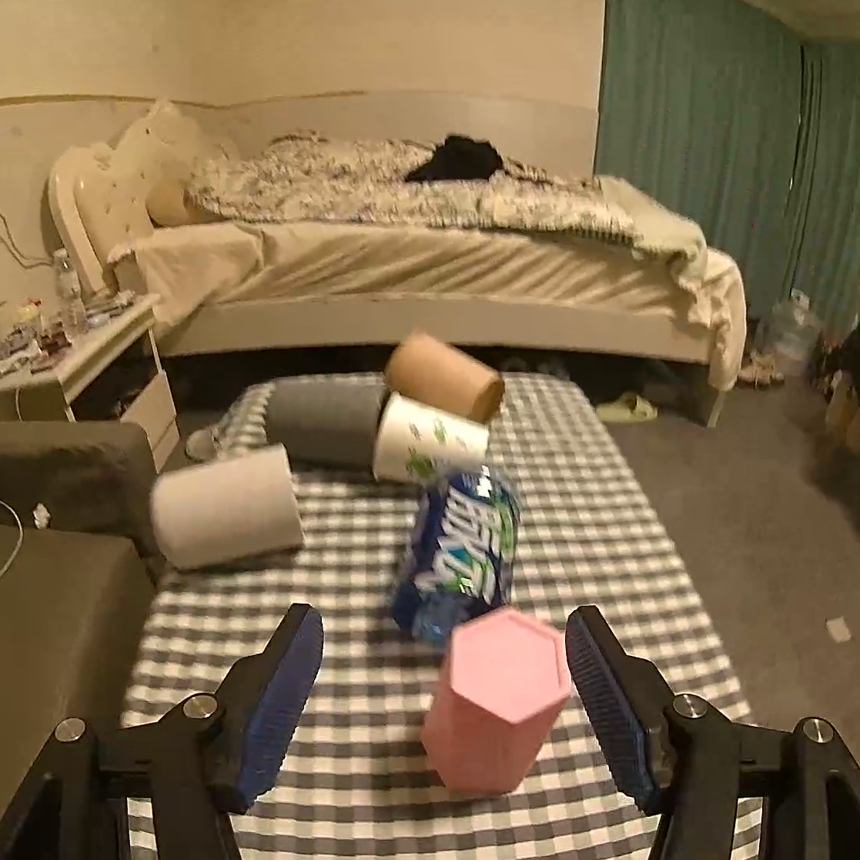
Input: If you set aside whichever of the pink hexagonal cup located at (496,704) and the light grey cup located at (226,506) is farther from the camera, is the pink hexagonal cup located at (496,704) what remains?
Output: yes
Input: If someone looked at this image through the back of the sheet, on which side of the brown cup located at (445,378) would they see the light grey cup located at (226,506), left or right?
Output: right
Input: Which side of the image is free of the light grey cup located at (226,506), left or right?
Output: right
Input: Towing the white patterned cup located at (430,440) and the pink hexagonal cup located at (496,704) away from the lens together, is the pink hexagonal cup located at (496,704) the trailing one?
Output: yes
